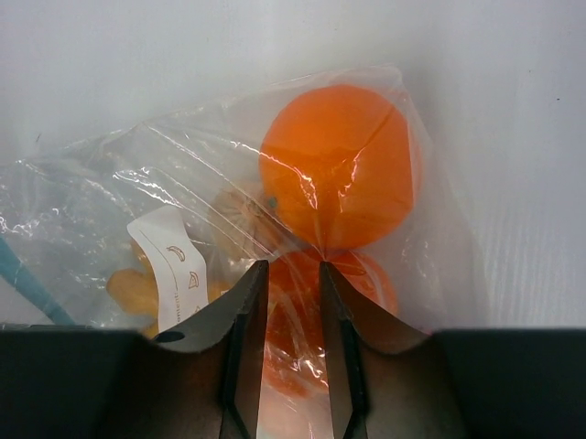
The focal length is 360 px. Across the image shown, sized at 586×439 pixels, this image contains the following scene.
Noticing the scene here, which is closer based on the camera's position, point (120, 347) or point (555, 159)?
point (120, 347)

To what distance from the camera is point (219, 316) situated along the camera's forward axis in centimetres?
8.8

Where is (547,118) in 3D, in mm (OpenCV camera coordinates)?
(129, -54, 183)

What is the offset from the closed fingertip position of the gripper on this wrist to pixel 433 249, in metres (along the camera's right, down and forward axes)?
(0.079, -0.005, 0.052)

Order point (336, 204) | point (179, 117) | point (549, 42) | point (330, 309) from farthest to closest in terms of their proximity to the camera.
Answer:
point (179, 117) > point (549, 42) > point (336, 204) > point (330, 309)

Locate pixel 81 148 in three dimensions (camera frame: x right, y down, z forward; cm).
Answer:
(-15.4, -5.4, 25.4)

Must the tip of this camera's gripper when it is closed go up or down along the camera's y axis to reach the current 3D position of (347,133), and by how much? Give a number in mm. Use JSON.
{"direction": "up", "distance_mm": 53}

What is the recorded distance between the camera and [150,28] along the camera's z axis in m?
0.234

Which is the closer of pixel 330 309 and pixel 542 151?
pixel 330 309

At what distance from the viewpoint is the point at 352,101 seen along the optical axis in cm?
14.1

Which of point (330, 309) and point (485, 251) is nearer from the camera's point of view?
point (330, 309)

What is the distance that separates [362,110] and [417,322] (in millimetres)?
130

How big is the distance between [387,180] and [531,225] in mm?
108

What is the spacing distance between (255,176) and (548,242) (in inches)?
6.40

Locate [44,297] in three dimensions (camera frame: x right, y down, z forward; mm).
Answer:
(-194, 57, 272)

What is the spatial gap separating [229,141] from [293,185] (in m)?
0.097

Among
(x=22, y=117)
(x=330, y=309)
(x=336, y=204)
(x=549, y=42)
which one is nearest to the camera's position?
(x=330, y=309)

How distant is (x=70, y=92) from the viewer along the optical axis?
0.254 m

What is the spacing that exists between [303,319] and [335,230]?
0.036m

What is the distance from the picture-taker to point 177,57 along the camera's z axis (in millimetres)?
231

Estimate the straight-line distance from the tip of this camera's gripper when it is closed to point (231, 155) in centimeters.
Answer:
9.8

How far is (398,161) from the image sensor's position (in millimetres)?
134

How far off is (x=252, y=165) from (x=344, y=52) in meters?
0.084

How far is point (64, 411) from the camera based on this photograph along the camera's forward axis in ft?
0.096

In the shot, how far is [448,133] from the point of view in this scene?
195 mm

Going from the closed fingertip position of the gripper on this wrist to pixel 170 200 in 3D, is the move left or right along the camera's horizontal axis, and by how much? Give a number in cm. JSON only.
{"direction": "left", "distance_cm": 7.8}

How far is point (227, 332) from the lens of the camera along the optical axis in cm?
7.7
